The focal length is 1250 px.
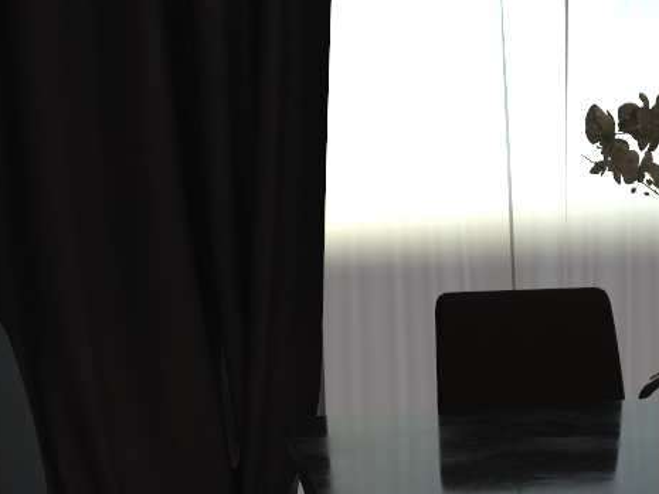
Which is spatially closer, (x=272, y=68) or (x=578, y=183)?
(x=272, y=68)

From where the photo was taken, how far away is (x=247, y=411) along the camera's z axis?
3844 millimetres

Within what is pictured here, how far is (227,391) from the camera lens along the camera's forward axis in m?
3.98

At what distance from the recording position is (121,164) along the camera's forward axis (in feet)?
12.5

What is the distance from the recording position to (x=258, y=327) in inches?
151

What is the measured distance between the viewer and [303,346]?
393cm

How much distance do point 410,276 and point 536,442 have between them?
2437 mm

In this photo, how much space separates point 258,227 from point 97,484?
896 mm

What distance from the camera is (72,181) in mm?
3775

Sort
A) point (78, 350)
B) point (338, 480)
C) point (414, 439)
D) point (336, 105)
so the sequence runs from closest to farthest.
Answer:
point (338, 480), point (414, 439), point (78, 350), point (336, 105)

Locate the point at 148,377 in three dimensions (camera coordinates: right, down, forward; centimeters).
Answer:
(-54, 39, 382)

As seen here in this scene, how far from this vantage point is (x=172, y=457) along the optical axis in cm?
383

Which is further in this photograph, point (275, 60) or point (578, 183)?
point (578, 183)

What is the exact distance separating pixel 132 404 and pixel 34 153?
2.62 feet

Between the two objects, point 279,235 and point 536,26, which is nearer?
point 279,235

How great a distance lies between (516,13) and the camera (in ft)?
13.9

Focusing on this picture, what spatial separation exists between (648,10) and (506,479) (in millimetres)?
3207

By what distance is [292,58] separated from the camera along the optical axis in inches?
156

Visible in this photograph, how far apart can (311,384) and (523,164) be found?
105cm

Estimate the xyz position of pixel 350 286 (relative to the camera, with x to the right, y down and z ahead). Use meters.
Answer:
(0.07, 0.13, 4.09)

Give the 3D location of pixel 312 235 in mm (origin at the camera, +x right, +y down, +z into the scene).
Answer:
(-50, -35, 3930)

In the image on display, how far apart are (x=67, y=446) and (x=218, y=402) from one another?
47cm

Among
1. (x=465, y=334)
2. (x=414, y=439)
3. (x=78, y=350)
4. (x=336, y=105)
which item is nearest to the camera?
(x=414, y=439)
